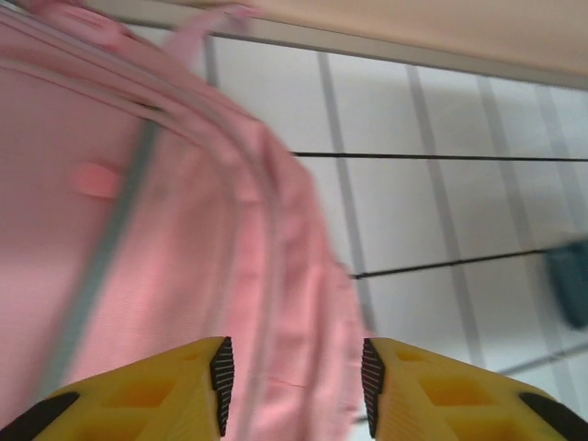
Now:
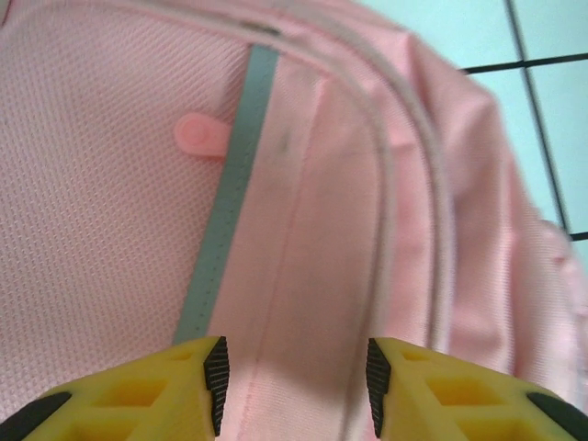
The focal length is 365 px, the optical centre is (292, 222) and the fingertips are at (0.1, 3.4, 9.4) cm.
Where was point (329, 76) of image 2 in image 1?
[199, 147]
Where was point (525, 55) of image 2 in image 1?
[341, 149]
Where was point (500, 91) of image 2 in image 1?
[318, 171]
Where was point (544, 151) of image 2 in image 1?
[346, 215]
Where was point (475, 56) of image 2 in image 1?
[305, 145]
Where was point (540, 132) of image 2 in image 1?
[345, 202]
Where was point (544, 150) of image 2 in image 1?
[346, 214]
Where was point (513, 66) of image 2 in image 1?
[331, 155]
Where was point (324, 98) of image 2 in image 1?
[194, 162]
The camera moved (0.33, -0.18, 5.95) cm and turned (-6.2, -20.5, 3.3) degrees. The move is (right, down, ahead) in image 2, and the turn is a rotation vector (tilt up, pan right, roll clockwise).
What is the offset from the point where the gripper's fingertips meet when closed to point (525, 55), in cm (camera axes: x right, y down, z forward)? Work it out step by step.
In image 1: (341, 149)
Lens distortion: too large to triangulate
Depth ≈ 20.4 cm
Right of the camera ≈ 13.2 cm
Down from the camera ≈ -9.5 cm
From the fingertips = (right, down, depth) − fingertips = (13.2, -9.5, 20.4) − (0.1, 3.4, 9.4) = (13.1, -12.9, 11.0) cm
Between the fingers? no
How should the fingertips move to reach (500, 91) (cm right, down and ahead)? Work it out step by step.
In image 1: (318, 171)
Lens distortion: small
With the camera's turn undone = (318, 171) rotated by (6.2, 20.5, -3.3) degrees = (457, 117)
Parallax in x = 457 − 500 = -43 px
Pixels from centre = 457 − 292 = 165 px
Depth = (focal length × move right − pixels from centre × move ahead) / parallax = (365 × 0.33 − 165 × 5.95) / (-43) = (120.45 − 981.75) / (-43) = -861.3 / (-43) = 20.0 cm
Right of the camera ≈ 11.6 cm
Down from the camera ≈ -7.3 cm
From the fingertips = (right, down, depth) − fingertips = (11.6, -7.3, 20.0) − (0.1, 3.4, 9.4) = (11.5, -10.7, 10.6) cm
Between the fingers? no
